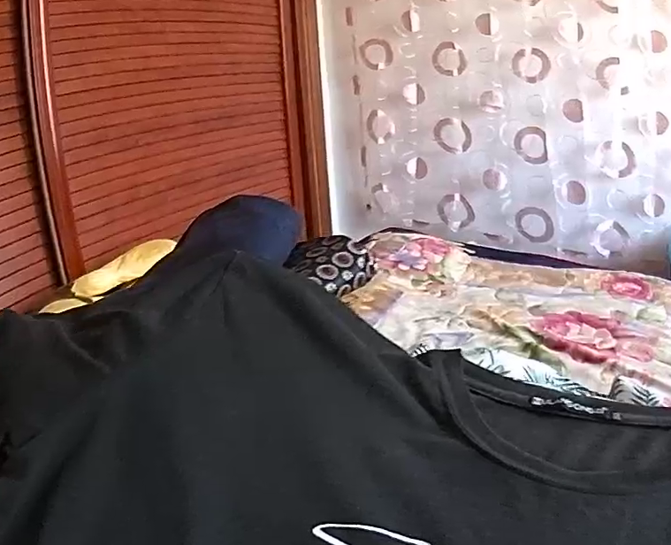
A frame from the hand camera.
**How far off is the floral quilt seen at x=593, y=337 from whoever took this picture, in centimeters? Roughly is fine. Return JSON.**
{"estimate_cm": 104}

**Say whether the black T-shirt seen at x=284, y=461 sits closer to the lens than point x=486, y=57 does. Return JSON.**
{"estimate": true}

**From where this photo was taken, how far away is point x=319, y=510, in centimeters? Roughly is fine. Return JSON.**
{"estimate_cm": 31}

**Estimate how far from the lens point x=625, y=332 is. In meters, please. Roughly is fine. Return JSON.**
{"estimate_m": 1.05}

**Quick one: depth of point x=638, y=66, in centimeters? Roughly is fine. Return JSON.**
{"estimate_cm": 162}

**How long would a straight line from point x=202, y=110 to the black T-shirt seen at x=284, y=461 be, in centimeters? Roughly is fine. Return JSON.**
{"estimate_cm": 98}

